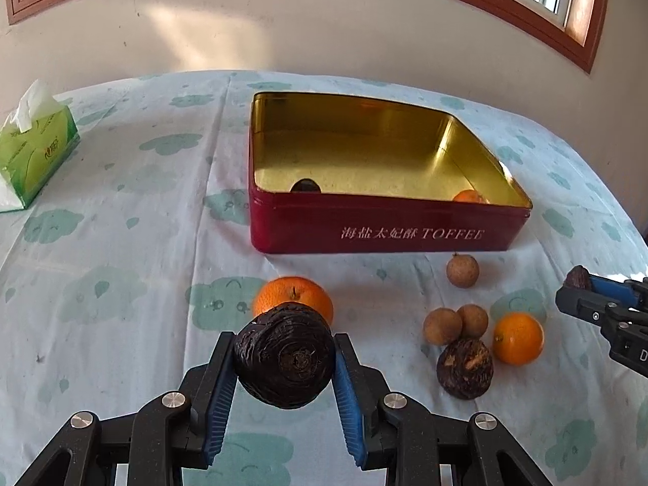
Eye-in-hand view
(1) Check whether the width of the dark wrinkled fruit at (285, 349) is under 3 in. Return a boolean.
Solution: True
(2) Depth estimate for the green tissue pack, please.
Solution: 9.3 in
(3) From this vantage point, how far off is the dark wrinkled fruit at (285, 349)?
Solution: 4.0 in
